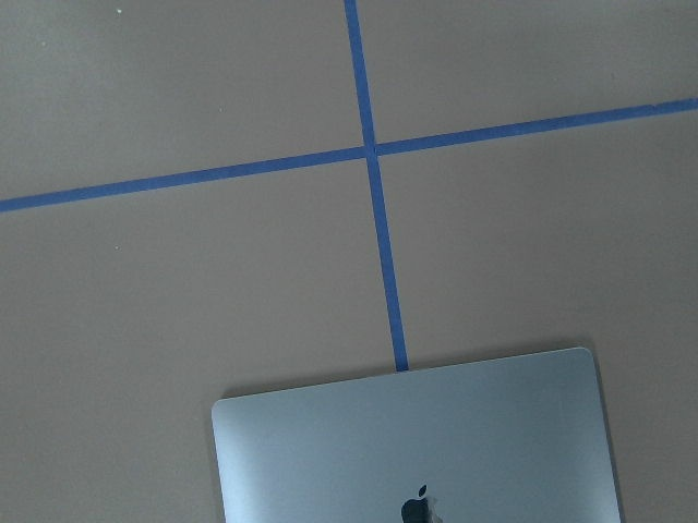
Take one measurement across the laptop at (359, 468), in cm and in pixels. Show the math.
Actual size ≈ 30.6 cm
Opposite edges: (223, 488), (605, 433)
Size in pixels = √((605 − 223)² + (488 − 433)²) = 386 px
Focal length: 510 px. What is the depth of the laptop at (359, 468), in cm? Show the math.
Distance from the camera = focal length × actual size / size in pixels = 510 × 30.6 / 386 = 40.4 cm
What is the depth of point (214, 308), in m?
0.422
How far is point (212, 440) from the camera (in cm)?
41.6
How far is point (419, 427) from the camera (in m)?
0.401
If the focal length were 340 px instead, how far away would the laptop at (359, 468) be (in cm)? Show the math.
Distance from the camera = focal length × actual size / size in pixels = 340 × 30.6 / 386 = 27.0 cm
